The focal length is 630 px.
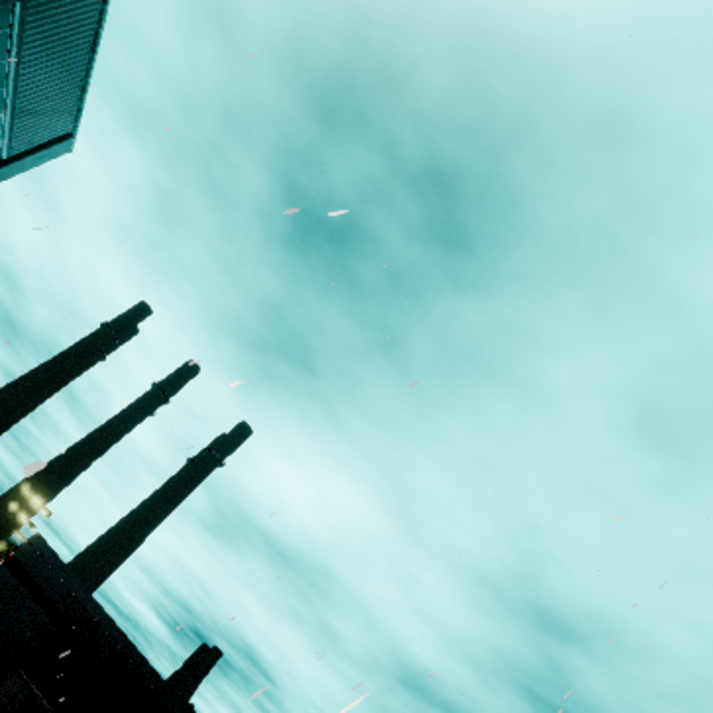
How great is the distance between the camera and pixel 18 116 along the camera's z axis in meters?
17.8

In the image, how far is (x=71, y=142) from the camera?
2091 centimetres

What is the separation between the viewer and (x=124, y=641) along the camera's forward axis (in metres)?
57.7

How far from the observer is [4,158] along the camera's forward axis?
1922 centimetres

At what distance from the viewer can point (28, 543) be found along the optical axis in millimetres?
55830

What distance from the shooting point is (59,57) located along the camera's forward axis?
54.6 feet

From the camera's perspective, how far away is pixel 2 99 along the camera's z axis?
16720 millimetres
